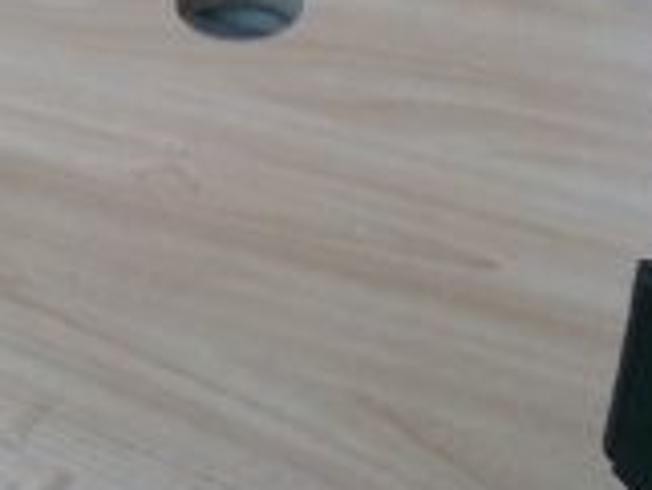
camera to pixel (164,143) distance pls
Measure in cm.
29.1 cm

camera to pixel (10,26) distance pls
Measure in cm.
32.4 cm

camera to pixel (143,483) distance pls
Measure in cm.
21.5 cm

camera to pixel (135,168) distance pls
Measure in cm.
28.3 cm

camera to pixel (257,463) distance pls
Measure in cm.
22.3 cm

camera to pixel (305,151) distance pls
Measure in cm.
29.6 cm

